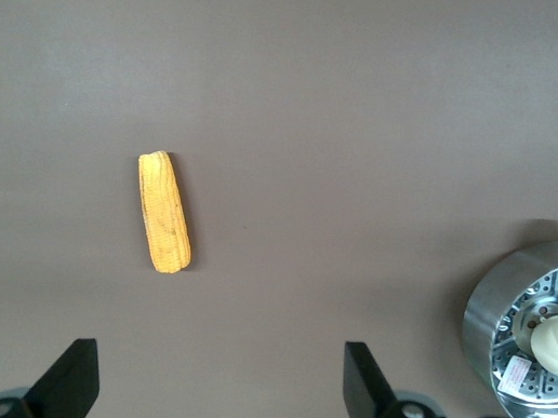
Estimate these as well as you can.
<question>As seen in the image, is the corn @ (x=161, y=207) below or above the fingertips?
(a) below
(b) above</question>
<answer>b</answer>
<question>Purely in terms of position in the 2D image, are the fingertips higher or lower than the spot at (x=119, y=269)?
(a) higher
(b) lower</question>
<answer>b</answer>
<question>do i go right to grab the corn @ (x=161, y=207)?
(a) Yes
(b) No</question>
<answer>b</answer>
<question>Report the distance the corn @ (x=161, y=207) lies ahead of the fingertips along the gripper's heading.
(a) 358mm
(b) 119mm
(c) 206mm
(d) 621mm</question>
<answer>a</answer>
